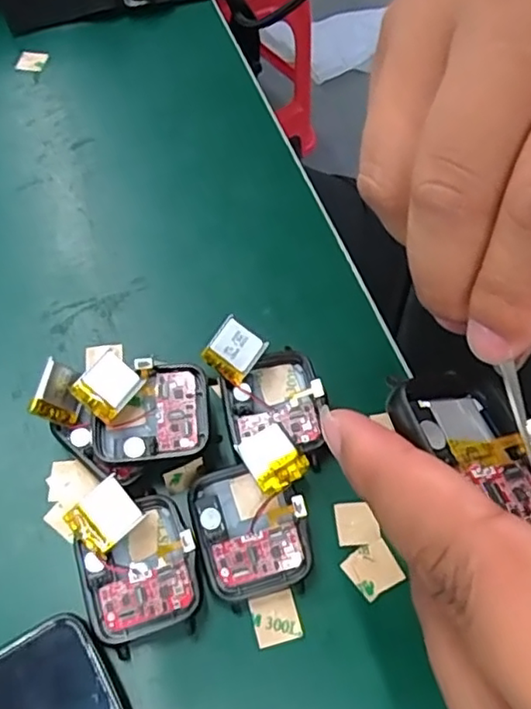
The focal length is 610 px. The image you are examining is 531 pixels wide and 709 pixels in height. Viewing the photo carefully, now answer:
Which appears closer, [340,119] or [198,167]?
[198,167]

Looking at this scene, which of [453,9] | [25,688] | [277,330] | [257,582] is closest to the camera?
[453,9]

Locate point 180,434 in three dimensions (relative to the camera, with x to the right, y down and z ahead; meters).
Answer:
(-0.031, 0.029, 0.224)

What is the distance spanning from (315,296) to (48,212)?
136mm

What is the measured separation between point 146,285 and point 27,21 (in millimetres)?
206

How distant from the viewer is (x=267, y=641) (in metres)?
0.210

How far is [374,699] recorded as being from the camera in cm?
20.7

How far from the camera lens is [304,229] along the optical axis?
298mm

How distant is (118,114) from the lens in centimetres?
32.1

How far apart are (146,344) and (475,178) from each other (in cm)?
16.5

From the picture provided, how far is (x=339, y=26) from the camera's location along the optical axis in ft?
5.010

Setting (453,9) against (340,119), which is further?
(340,119)

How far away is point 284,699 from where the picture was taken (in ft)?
0.670

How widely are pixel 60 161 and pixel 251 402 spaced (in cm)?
16.8

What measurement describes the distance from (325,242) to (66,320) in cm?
12.6

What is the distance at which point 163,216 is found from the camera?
0.959 feet

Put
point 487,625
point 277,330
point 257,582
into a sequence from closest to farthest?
1. point 487,625
2. point 257,582
3. point 277,330

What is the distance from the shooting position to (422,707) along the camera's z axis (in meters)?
0.207

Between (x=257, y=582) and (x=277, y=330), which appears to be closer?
(x=257, y=582)

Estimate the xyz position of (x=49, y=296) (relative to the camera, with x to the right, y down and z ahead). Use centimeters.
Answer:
(-9.6, -2.6, 26.7)

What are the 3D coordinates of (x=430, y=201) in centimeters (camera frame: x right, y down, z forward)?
(3.6, -3.4, 13.4)

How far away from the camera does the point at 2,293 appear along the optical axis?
0.884 ft

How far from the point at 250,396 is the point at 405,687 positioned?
4.36 inches
